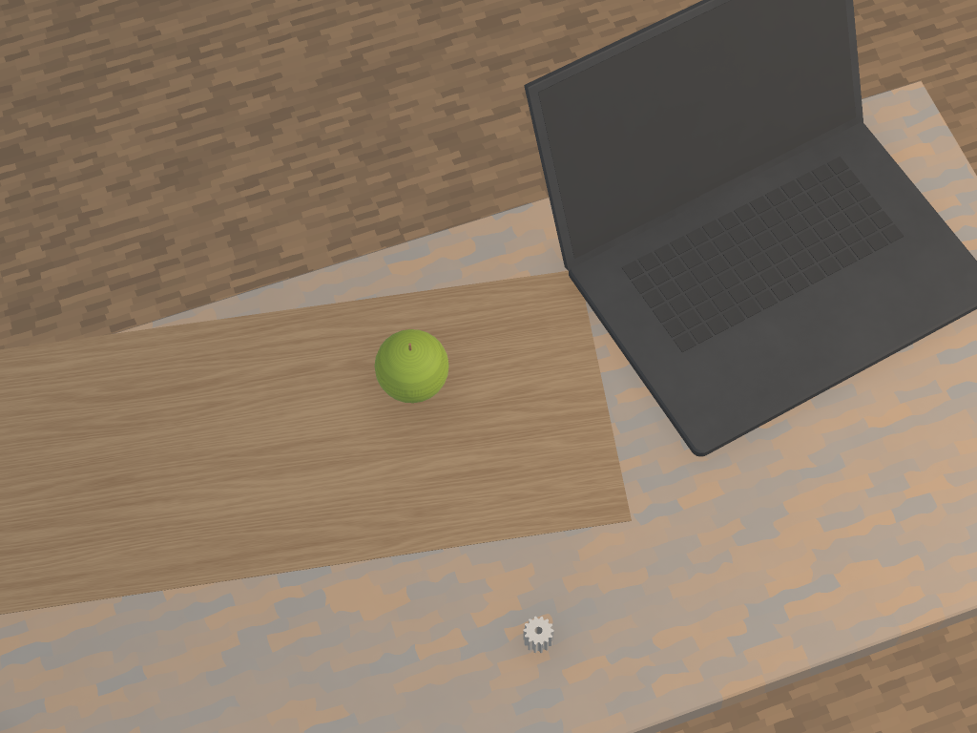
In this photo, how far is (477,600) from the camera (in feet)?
5.808

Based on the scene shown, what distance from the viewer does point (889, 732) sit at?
249.0 cm

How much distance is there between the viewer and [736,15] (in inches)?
72.83

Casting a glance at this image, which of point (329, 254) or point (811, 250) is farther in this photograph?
point (329, 254)

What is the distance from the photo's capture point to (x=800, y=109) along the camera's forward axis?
6.413ft

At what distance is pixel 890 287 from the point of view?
75.23 inches

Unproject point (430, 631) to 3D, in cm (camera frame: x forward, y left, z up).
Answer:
(175.6, 5.2, -24.0)

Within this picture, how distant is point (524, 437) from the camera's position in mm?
1848

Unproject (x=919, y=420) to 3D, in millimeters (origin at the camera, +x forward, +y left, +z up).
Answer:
(1855, -412, -52)

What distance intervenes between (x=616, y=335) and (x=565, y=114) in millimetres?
224

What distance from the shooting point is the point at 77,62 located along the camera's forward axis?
3006mm

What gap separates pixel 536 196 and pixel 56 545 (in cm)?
125.6

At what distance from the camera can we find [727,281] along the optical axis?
191.4 centimetres

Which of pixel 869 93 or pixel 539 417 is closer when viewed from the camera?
pixel 539 417

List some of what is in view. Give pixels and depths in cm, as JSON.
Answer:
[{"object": "laptop", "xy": [740, 212], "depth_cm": 195.2}]

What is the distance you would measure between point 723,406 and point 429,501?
0.967 feet

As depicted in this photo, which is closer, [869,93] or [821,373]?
[821,373]

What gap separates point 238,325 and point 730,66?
1.782 ft
